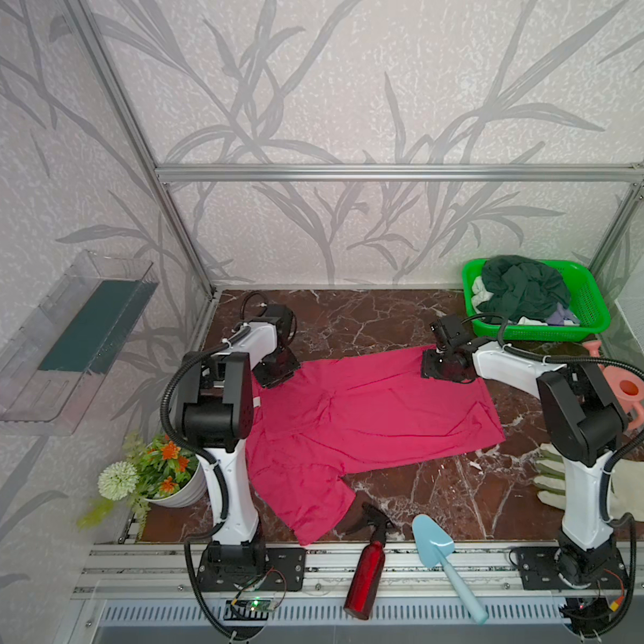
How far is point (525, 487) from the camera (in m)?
0.857
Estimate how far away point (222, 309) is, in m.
1.194
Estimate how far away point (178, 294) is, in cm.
112.3
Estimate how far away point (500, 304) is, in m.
1.095
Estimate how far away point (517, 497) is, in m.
0.842
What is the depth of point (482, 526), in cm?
80.4
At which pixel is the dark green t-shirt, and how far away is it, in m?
(521, 286), 1.065 m
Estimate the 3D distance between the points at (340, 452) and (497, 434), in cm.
37.1
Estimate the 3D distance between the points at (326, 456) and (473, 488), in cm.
32.9
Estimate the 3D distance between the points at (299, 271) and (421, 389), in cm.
54.0
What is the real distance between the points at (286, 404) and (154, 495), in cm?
32.4
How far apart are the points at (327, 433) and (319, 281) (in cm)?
52.8
